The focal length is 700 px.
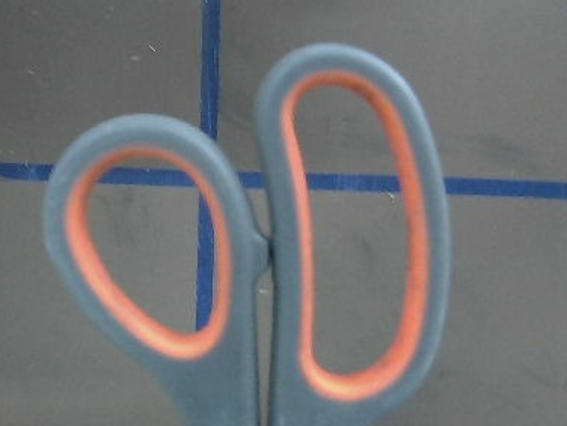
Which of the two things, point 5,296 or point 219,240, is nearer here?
point 219,240

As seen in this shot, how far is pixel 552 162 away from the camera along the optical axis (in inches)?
16.78

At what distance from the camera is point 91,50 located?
0.399 metres

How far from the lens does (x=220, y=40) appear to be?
40.4 centimetres

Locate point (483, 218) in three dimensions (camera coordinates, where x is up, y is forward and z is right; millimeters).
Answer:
(-3, 428, 117)

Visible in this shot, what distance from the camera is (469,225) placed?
428 millimetres

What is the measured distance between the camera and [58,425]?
42.5 cm

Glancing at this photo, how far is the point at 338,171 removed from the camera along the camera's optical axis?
1.372 ft

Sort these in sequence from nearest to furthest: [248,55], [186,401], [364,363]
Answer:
[186,401], [248,55], [364,363]

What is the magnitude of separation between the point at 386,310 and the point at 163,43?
206mm

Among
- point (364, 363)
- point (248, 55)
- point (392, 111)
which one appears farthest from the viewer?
point (364, 363)

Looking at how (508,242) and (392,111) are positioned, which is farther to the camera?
(508,242)

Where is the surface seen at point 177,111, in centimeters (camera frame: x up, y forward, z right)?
(5.9, 40.7, -6.2)

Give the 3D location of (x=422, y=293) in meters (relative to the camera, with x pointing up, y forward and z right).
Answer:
(-0.023, 0.201, 0.039)

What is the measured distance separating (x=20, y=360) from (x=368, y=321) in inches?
8.53

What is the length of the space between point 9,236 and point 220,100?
0.494ft

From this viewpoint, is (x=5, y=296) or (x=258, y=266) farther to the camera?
(x=5, y=296)

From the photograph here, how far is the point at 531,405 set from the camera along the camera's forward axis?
0.445 metres

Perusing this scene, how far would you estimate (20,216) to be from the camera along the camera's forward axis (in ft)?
1.337

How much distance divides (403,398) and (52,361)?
0.324 metres

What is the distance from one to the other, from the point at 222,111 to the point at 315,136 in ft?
0.185

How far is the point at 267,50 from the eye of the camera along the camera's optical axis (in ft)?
1.334

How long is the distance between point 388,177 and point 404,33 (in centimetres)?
8.1
